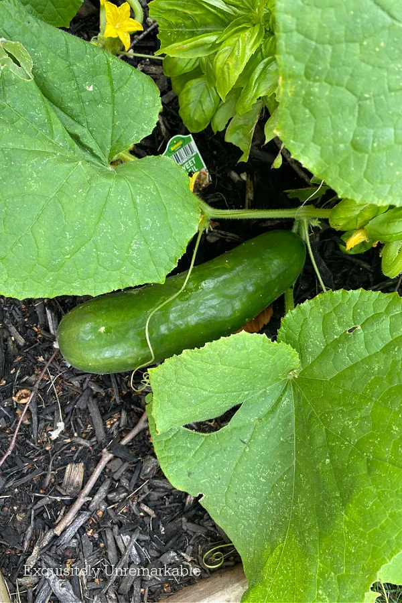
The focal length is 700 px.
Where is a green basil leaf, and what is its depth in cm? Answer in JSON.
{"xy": [235, 56], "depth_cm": 45.1}
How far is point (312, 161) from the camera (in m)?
0.389
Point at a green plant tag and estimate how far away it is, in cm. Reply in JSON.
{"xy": [185, 153], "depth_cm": 60.9}
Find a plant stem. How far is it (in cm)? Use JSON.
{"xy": [262, 212], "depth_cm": 57.6}
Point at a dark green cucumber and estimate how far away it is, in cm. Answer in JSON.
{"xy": [187, 313], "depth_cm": 55.7}
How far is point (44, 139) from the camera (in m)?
0.468
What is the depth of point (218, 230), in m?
0.639
